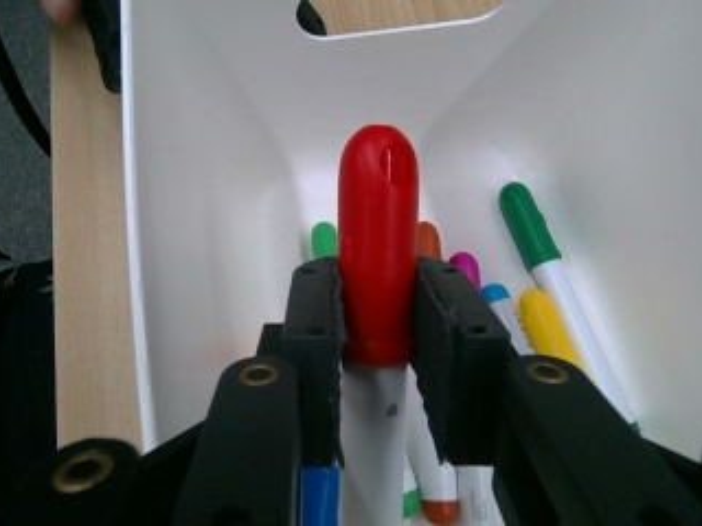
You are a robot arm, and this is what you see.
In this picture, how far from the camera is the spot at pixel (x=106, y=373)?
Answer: Its depth is about 219mm.
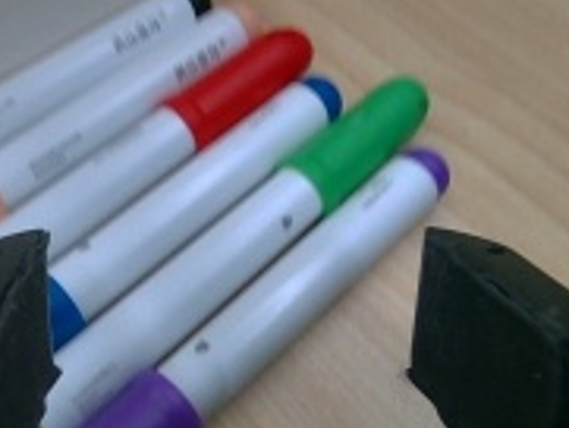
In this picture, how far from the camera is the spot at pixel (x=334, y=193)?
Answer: Its depth is about 164mm.
